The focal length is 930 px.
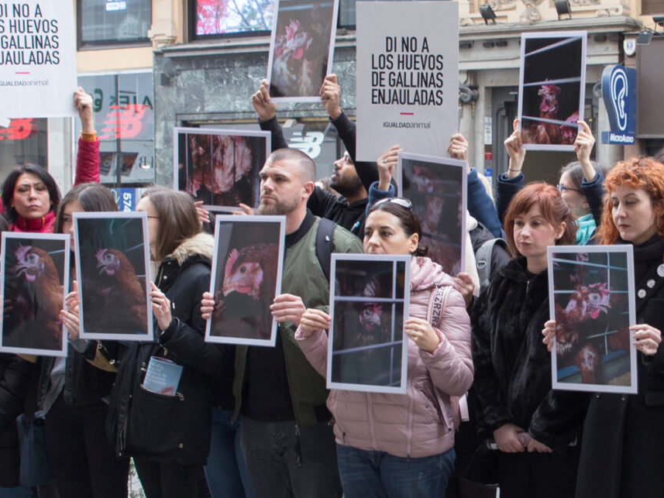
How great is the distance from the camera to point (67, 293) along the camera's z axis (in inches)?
159

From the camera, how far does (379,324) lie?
3374mm

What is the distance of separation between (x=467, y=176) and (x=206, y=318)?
135 cm

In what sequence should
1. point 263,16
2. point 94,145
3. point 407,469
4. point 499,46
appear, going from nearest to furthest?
point 407,469 → point 94,145 → point 499,46 → point 263,16

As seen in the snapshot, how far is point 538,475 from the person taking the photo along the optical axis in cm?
355

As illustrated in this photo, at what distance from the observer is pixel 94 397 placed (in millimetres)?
4163

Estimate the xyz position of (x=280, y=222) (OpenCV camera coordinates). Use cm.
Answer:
(-20, -10, 362)

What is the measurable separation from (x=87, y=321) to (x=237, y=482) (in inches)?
40.9

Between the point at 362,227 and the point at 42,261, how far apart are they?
151 cm

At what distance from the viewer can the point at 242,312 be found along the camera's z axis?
363 centimetres

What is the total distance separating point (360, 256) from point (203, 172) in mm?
1614

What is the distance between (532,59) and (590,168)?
26.5 inches

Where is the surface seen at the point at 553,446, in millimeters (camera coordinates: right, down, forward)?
(817, 729, 3440)

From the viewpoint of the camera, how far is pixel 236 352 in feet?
12.9

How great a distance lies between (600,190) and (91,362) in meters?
2.42

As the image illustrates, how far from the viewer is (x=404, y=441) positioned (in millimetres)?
3411

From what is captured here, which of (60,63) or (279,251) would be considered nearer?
(279,251)

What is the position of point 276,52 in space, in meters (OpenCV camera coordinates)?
(-0.28, -0.98, 4.62)

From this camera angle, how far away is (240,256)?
3.66 m

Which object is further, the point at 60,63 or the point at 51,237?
the point at 60,63

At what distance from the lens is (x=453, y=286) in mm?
3595

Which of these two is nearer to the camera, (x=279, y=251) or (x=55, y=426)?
(x=279, y=251)

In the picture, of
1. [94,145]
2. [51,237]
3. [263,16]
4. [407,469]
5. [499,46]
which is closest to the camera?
[407,469]
